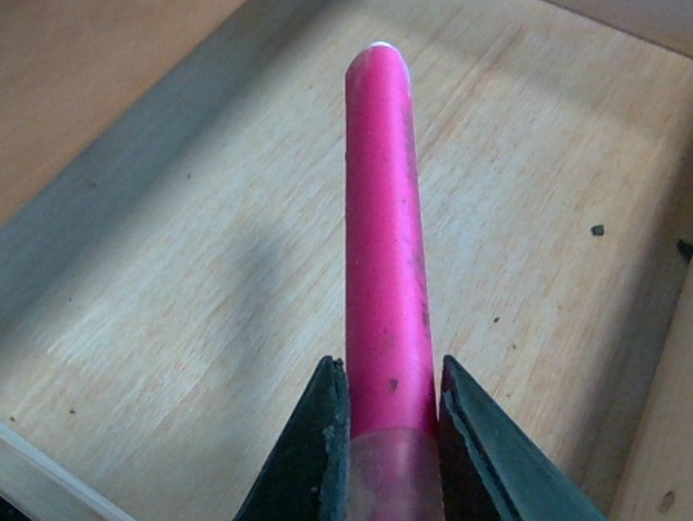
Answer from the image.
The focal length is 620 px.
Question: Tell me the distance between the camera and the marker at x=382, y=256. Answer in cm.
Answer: 11.1

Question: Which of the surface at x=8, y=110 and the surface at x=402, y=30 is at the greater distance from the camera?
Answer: surface at x=402, y=30

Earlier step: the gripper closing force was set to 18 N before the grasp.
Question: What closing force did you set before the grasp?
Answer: 18 N

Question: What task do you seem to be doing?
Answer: I seem to be picking up or putting down a pink, marker-like object in a wooden box or drawer.

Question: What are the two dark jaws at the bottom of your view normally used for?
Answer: Gripping and holding objects

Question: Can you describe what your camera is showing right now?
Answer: A dark gripper is holding a long pink cylindrical object, which looks like a marker, above a light wooden surface with raised sides and a few dark specks on it.

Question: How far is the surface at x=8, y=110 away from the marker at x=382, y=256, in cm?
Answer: 7.5

